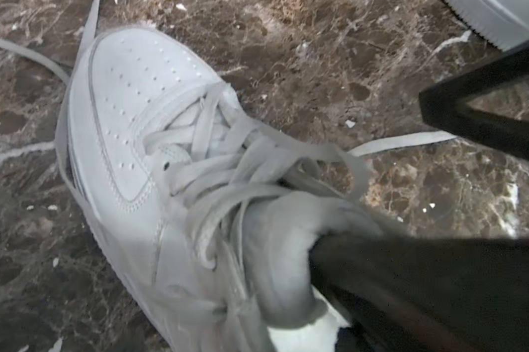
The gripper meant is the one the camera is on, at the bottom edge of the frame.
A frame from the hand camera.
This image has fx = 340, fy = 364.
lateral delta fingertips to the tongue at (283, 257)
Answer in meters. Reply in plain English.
In the left-right direction, the tongue at (283, 257) is displaced from the claw by 0.013 meters to the right.
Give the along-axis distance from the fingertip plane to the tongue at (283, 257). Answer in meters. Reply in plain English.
Only counting the approach direction, the tongue at (283, 257) is forward of the fingertip plane by 0.006 meters.
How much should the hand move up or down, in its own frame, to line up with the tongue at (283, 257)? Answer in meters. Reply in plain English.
The tool-frame vertical offset from the gripper line to the tongue at (283, 257) comes out to 0.024 meters up.
